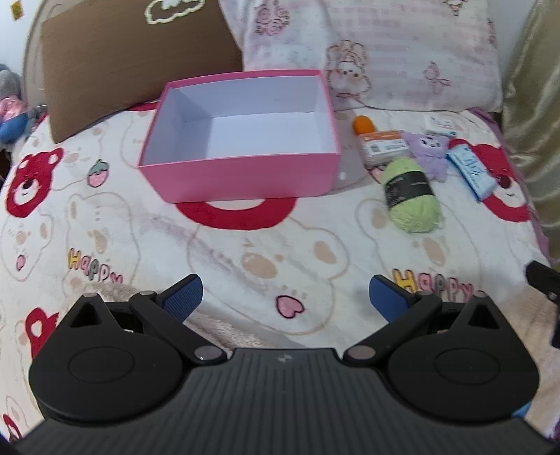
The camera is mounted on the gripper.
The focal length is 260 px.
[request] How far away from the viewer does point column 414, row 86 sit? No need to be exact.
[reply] 47 centimetres
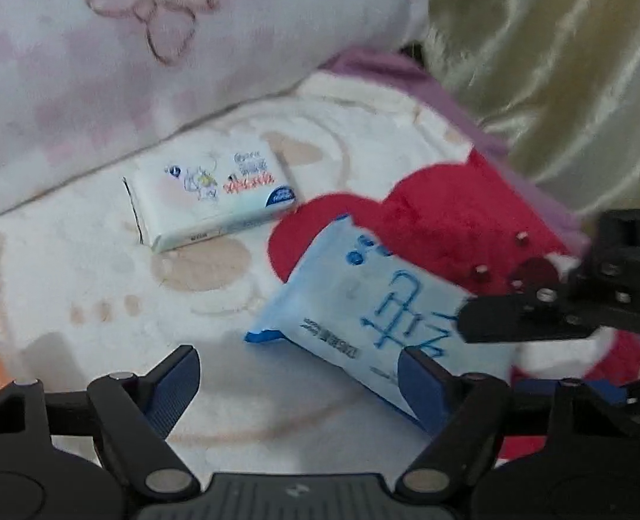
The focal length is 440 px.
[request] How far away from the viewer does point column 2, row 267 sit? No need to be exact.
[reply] 18 centimetres
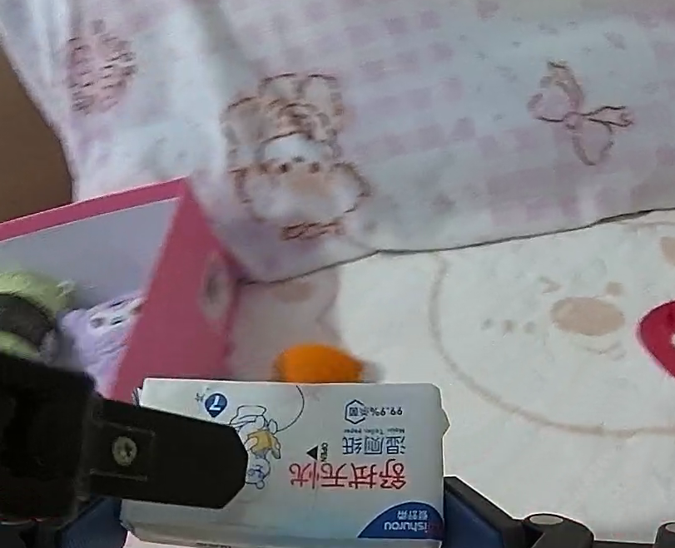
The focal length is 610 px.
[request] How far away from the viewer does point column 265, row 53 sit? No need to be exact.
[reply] 45 centimetres
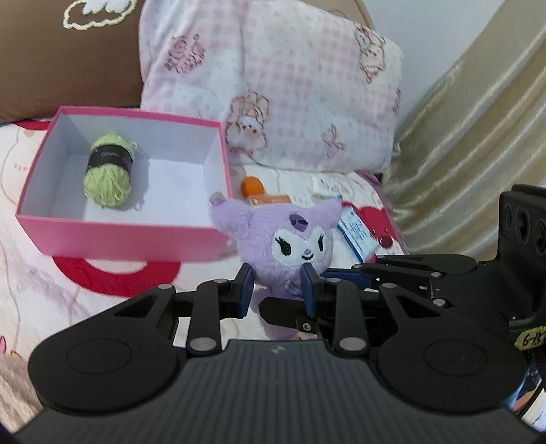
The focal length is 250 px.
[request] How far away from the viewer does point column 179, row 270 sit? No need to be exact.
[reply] 35 centimetres
